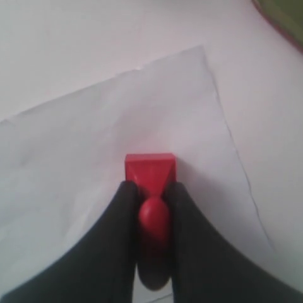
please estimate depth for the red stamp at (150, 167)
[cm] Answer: 11.7 centimetres.
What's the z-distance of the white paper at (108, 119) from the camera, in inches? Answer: 5.7 inches.
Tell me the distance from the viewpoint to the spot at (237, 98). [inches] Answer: 5.7 inches.
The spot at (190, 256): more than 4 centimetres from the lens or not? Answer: Yes.
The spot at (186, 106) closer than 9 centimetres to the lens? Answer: No.
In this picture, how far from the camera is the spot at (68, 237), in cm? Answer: 15.3 centimetres.
